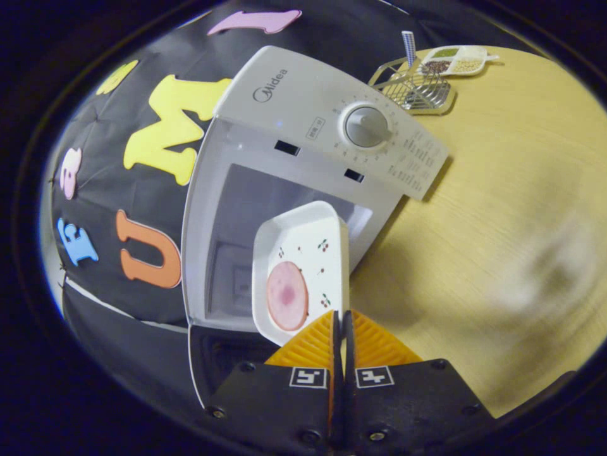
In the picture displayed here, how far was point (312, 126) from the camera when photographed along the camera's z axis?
0.461 feet

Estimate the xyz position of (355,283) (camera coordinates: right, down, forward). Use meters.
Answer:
(0.082, 0.102, 0.309)

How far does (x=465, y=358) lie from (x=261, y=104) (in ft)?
1.033

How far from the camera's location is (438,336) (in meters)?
0.153

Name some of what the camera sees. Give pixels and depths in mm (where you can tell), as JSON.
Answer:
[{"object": "divided dish", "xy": [456, 60]}, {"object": "white microwave", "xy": [282, 158], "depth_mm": 185}, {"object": "white tray", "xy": [302, 266], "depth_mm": 200}, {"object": "wire rack", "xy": [419, 88]}]

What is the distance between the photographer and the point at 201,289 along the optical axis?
0.238 m

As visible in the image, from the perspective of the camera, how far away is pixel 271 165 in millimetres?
187

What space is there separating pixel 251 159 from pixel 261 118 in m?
0.054

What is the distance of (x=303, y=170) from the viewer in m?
0.198

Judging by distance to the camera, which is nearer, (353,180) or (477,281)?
(477,281)

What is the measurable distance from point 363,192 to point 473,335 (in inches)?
8.71

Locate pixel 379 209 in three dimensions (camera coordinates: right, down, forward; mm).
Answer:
(96, -28, 246)

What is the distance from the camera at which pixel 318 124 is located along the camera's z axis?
5.52 inches

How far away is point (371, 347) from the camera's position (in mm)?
85

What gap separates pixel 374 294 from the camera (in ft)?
0.868

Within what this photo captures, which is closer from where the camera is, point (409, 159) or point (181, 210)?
point (409, 159)

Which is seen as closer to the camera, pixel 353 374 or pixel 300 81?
pixel 353 374

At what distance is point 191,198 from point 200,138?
401mm
